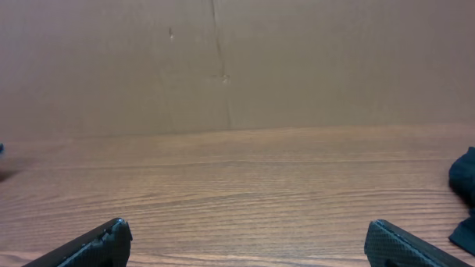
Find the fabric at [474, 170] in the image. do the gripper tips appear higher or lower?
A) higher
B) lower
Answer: B
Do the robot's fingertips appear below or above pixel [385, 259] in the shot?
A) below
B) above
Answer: B
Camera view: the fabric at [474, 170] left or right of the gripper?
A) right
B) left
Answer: A
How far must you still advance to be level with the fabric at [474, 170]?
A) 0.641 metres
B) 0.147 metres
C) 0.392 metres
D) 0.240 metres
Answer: D
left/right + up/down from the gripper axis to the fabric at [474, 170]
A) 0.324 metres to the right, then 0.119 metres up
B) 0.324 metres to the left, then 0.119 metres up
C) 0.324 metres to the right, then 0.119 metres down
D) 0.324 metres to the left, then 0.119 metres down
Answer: C
